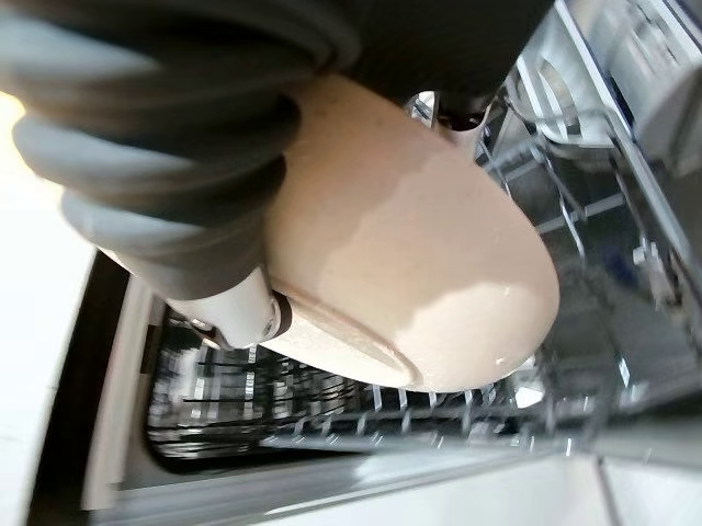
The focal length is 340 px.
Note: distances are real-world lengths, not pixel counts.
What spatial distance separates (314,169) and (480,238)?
45mm

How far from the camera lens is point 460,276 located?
3.63 inches

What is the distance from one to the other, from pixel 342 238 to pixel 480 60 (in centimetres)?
4.7

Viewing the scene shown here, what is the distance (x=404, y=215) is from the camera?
0.272ft

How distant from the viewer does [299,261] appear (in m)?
0.091

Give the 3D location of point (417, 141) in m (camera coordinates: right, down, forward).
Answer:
(0.018, -0.029, 0.074)

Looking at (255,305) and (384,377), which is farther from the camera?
(384,377)

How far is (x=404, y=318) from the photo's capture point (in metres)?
0.100

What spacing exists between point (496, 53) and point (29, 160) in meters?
0.084

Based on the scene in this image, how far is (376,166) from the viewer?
7.7 centimetres

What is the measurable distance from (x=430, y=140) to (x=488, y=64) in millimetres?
19

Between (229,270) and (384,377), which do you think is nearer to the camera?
(229,270)

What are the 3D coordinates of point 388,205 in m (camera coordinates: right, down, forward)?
(0.013, -0.018, 0.082)

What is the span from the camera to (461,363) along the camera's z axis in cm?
11.6

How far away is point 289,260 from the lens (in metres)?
0.090

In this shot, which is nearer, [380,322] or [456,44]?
[456,44]

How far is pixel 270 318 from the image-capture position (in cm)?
10.1
